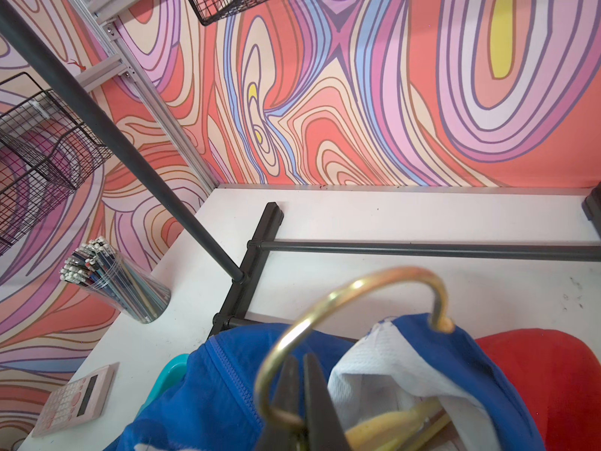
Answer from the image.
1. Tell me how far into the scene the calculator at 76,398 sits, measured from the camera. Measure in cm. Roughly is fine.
Roughly 48 cm.
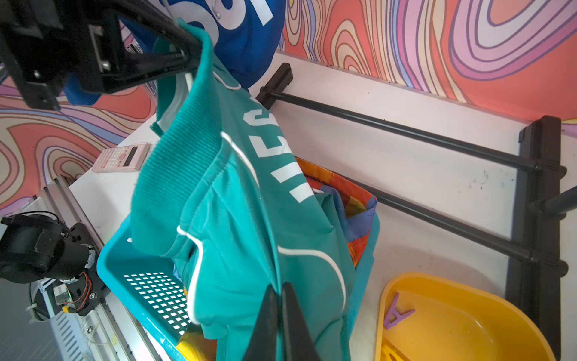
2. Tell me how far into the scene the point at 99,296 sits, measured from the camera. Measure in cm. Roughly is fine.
Roughly 38 cm.
